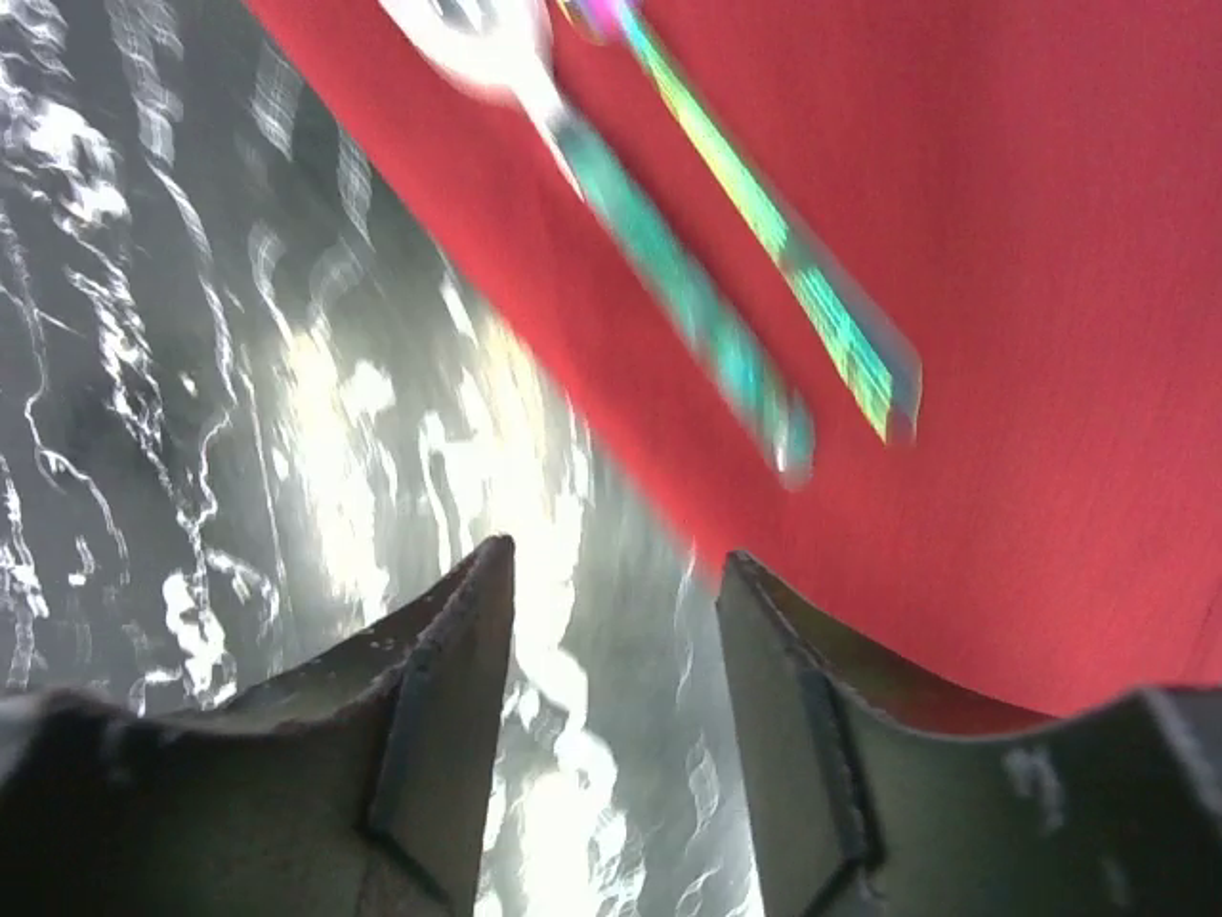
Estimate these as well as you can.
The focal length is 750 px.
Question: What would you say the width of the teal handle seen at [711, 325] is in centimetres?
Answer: ~1.6 cm

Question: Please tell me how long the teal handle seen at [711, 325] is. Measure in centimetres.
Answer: ~13.1 cm

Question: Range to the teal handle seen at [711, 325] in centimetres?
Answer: ~23.2 cm

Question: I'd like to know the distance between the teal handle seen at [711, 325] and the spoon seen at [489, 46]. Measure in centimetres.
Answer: ~10.7 cm

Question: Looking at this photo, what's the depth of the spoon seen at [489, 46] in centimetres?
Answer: ~22.2 cm

